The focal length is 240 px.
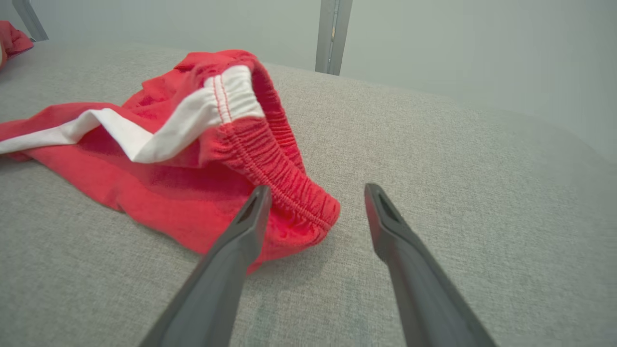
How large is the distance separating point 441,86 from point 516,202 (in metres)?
0.548

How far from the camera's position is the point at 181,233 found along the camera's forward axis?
0.142m

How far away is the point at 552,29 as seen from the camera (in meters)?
0.515

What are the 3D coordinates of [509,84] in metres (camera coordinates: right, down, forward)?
(0.531, -0.236, 0.609)

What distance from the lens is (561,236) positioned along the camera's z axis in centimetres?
18.9

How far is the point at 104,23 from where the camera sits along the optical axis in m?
0.706

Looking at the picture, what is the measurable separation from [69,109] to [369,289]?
0.873 feet

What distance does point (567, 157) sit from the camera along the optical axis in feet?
0.908

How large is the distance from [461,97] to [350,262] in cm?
69.5

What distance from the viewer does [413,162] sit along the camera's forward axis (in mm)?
230

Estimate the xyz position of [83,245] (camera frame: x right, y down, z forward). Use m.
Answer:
(-0.149, 0.047, 0.152)

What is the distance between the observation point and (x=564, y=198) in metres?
0.221

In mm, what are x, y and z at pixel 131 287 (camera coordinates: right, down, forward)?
(-106, 68, 139)

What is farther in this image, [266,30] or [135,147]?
[266,30]

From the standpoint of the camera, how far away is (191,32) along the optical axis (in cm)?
68.2

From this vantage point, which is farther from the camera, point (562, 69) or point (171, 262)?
point (562, 69)

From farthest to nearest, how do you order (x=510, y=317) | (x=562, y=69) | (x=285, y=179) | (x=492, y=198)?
1. (x=562, y=69)
2. (x=492, y=198)
3. (x=510, y=317)
4. (x=285, y=179)

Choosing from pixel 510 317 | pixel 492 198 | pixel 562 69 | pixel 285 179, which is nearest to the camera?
pixel 285 179

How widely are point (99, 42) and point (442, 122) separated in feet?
1.938

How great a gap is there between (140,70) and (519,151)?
0.496 m

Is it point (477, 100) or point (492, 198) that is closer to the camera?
point (492, 198)

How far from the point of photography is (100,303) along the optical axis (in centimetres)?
13.3

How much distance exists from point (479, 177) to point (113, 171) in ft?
1.041
